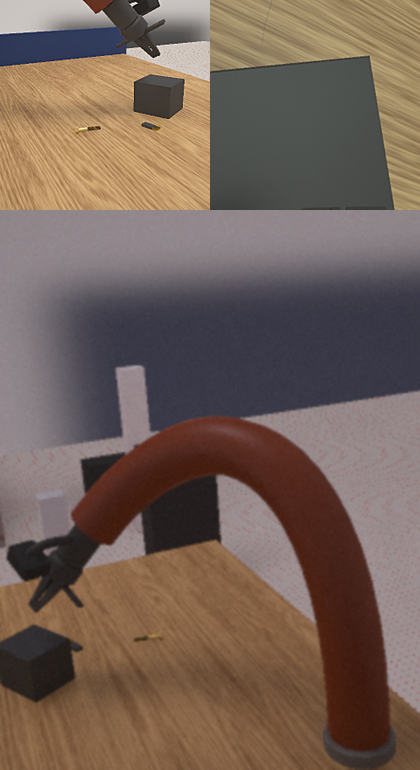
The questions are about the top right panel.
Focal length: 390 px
What depth would a depth sensor at the camera report for the box at (262,160) (mm)? Digits only.

141

I want to know how far the surface at (272,10) is from the box at (262,160). (in mm) Digits only.

109

How far is it from the surface at (262,162) over to the surface at (288,22) (mm)? Digits only.

108

Estimate the real-world distance between the surface at (287,7) and the surface at (411,160). (in mm) Digits only.

124

Tell me the distance between the camera and the surface at (306,42). (in mm) Digits only.

229

Which sits in front relative to the camera, the surface at (327,196) or the surface at (287,7)?

surface at (327,196)

distance from camera to the surface at (262,162) (mm)? Digits only.

141

Please report the distance between the lens and the surface at (411,160). (in mm) Digits only.

251

